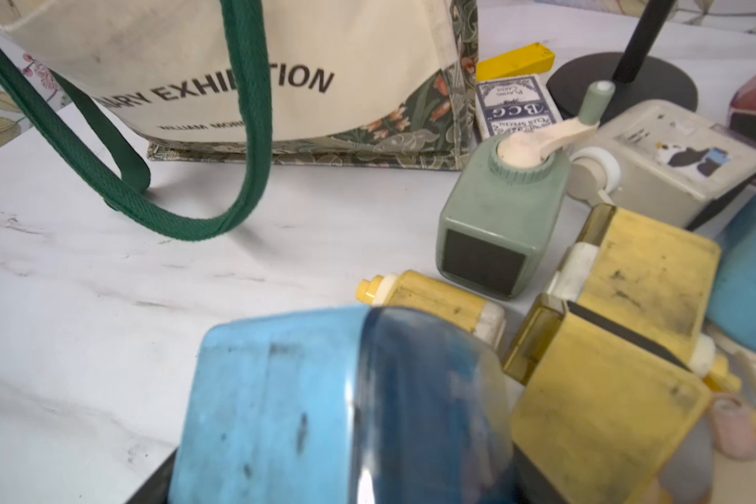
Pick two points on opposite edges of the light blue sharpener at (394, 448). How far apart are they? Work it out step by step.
Actual size ≈ 7.3 cm
Edge pixels: (179, 448), (511, 448)
Apparent size = 511 - 179 = 332 px
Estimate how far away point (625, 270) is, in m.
0.18
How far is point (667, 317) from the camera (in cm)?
16.7
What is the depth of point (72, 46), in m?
0.19
